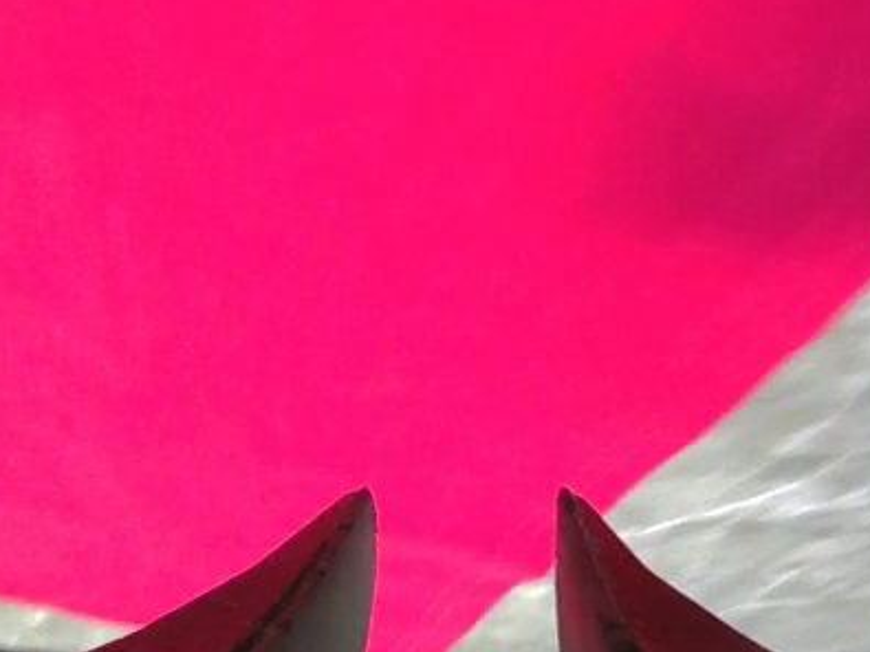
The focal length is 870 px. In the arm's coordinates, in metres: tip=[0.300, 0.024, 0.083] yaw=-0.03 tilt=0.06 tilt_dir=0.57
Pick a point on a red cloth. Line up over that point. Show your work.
Red cloth: at (208, 205)
Spot straight below the gripper: (457, 250)
Error right in the image ≈ -0.053 m
Error up in the image ≈ 0.014 m
Image right, in the arm's axes = (cos(yaw), sin(yaw)) = (cos(-0.03), sin(-0.03)) = (1.000, -0.030)
Image up, in the arm's axes = (-sin(yaw), cos(yaw)) = (0.030, 1.000)
Move = error right × image right + error up × image up = -0.053 × (1.000, -0.030) + 0.014 × (0.030, 1.000) = (-0.053, 0.016) m
Goal = tip + move = (0.300, 0.024) + (-0.053, 0.016) = (0.247, 0.040) m
Distance to move = √((-0.053)² + 0.016²) = 0.055 m
Lined up to begin with (within 0.02 m)? 0.055 ≥ 0.02, so no
